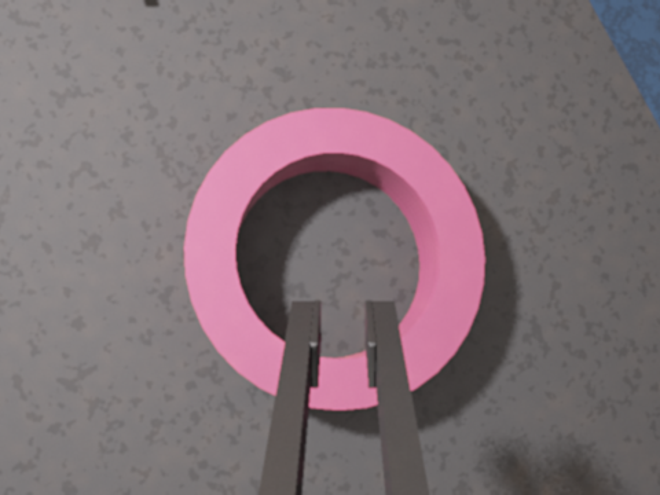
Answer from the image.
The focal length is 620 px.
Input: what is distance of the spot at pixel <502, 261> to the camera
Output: I'd say 26.1 cm.
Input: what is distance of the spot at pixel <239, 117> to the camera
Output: I'd say 25.2 cm.
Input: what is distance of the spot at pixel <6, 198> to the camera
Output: I'd say 23.1 cm.
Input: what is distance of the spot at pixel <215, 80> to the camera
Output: I'd say 25.2 cm.
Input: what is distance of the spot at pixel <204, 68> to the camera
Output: I'd say 25.3 cm.
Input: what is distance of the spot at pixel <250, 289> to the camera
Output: I'd say 24.1 cm.
